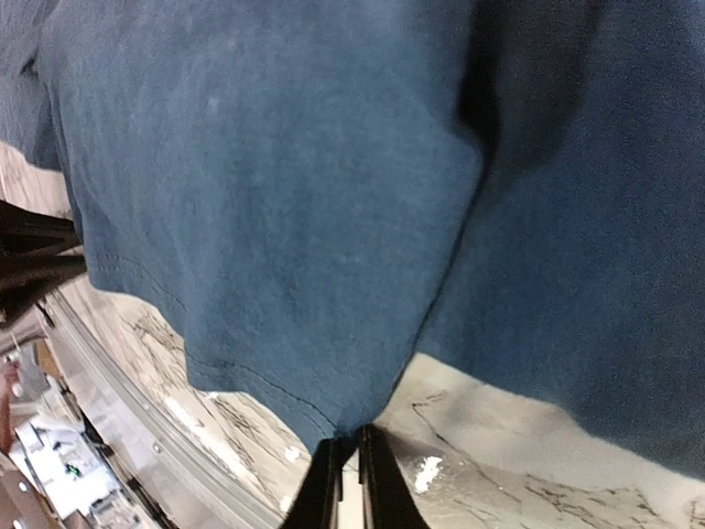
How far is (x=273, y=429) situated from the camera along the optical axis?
0.12 metres

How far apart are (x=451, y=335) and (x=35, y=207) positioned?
0.38 m

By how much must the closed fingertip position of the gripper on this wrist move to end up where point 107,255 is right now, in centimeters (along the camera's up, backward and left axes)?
(5.5, -5.5, 10.7)

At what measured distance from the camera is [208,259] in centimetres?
9.0

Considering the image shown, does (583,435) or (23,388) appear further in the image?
(23,388)

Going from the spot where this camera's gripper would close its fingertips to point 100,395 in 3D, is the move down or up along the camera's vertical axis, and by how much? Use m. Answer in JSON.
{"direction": "down", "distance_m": 0.110}

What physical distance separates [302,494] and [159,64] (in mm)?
104

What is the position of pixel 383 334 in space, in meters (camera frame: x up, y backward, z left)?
(-0.014, -0.072, -0.008)

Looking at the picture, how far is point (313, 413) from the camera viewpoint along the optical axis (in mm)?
96

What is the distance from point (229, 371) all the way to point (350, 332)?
53 millimetres

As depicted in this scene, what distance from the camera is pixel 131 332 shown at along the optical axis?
0.18 meters

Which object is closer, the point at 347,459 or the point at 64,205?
the point at 347,459

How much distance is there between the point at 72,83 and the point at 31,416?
4.790ft

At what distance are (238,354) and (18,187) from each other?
0.44 metres

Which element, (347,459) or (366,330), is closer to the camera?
(366,330)

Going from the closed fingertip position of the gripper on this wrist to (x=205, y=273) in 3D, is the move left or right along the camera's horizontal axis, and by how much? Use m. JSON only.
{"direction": "left", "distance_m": 0.036}

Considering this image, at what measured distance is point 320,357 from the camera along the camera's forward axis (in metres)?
0.09

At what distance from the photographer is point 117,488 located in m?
2.32

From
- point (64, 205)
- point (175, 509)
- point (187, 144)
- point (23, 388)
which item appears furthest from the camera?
point (23, 388)

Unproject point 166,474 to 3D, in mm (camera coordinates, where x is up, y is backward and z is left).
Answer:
(-212, -312, 177)

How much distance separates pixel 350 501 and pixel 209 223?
0.10 m

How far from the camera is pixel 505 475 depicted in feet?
0.24

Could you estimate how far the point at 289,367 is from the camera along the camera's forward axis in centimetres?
9.3

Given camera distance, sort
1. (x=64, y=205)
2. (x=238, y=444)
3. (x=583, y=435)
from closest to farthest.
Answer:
1. (x=583, y=435)
2. (x=238, y=444)
3. (x=64, y=205)

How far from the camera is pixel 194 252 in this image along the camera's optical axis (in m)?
0.10

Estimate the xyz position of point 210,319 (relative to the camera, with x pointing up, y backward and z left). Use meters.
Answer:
(-0.015, -0.097, 0.036)

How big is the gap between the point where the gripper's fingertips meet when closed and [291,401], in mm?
21
